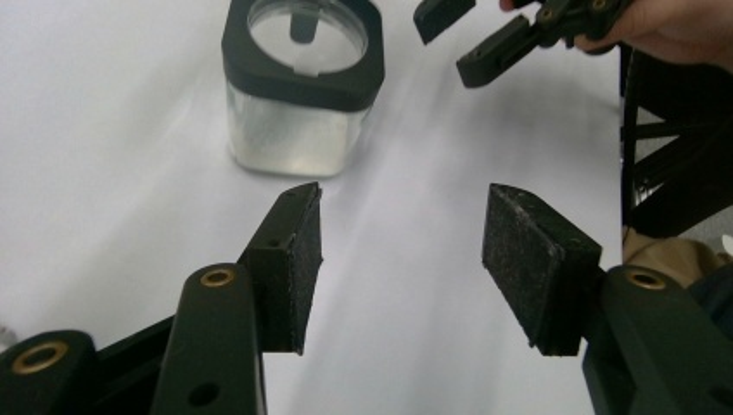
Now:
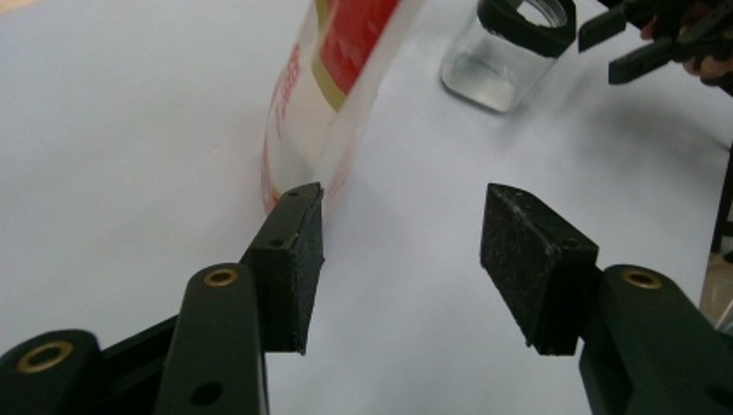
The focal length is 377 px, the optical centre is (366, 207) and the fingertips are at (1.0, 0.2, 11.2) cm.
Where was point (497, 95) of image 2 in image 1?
[319, 156]
